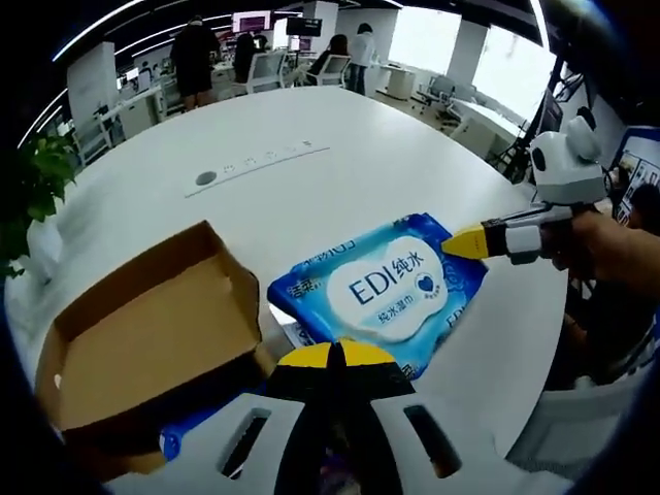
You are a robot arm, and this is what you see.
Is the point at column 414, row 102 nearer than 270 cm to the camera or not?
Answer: nope
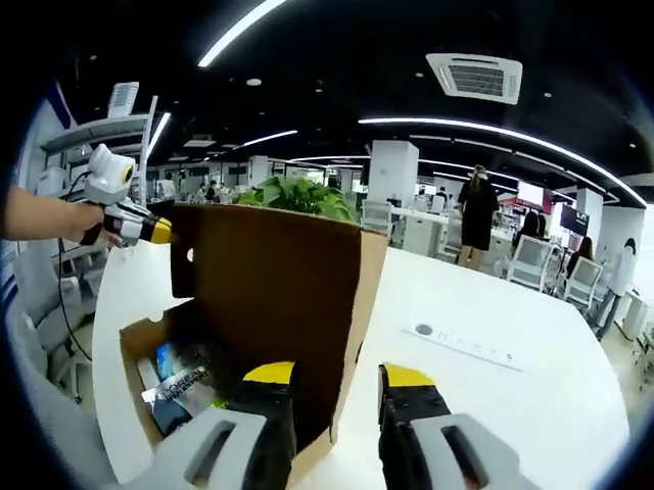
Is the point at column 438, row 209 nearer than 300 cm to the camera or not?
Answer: nope
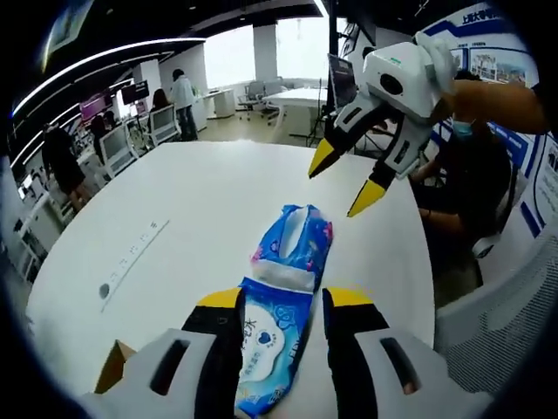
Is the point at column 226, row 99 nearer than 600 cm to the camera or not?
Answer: yep
